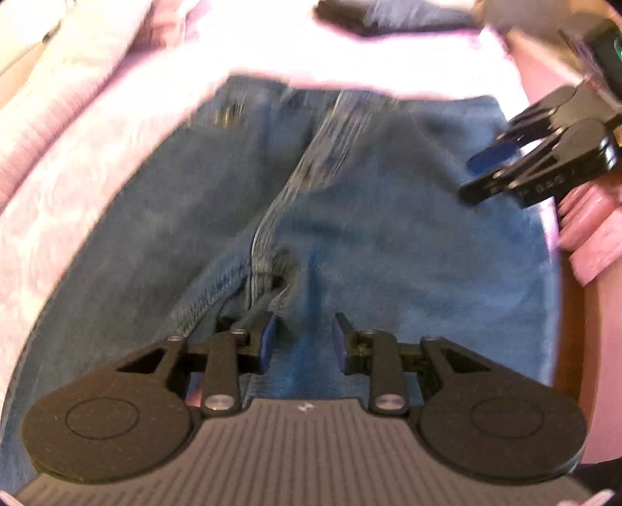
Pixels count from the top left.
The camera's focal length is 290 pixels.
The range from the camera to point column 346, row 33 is 413 mm.
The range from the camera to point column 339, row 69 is 348 mm.
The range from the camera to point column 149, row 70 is 420 mm.
